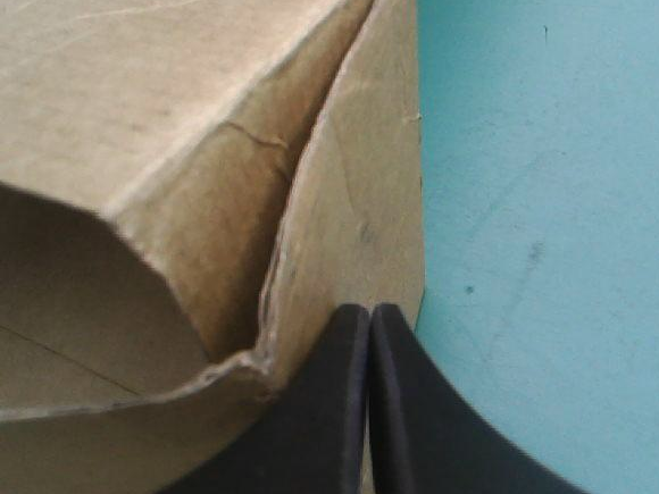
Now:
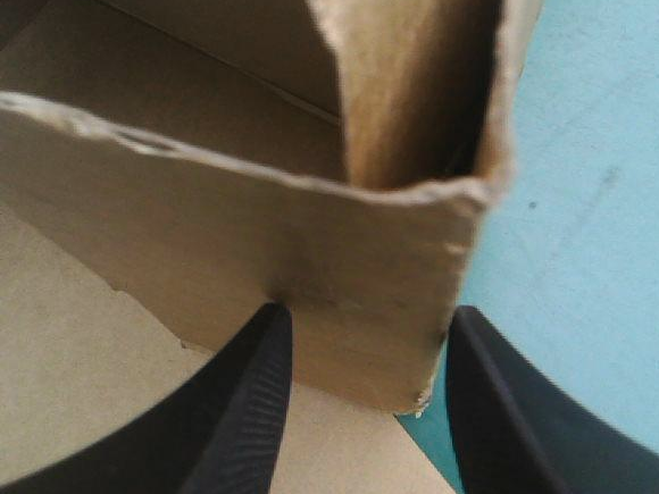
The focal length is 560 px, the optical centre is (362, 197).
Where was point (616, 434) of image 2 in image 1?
on the gripper
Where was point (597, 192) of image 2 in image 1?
[526, 269]
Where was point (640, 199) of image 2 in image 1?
[566, 270]
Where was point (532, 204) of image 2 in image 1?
[469, 289]
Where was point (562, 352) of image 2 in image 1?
[518, 432]
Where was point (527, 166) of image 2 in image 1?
[460, 253]
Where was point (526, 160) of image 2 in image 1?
[458, 248]
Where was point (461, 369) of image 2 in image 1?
on the gripper
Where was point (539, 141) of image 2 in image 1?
[467, 228]
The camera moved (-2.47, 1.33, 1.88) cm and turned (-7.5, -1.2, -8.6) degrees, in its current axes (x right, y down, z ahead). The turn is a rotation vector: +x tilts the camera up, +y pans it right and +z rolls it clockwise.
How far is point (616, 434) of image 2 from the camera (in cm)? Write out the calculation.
Match in image 1: it moves with the camera, so can't triangulate
Depth ≈ 7.5 cm
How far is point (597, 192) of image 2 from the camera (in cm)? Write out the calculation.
Match in image 1: (526, 269)
Lens distortion: small
With the camera's turn undone = (526, 269) rotated by (7.5, 1.2, 8.6) degrees = (530, 220)
Disparity in x = 530 − 597 = -67 px
Pixels from centre = 530 − 362 = 168 px
Depth = (focal length × move right − pixels from centre × move ahead) / disparity = (560 × (-2.47) − 168 × 1.88) / (-67) = (-1383.2 − 315.84) / (-67) = -1699.04 / (-67) = 25.4 cm
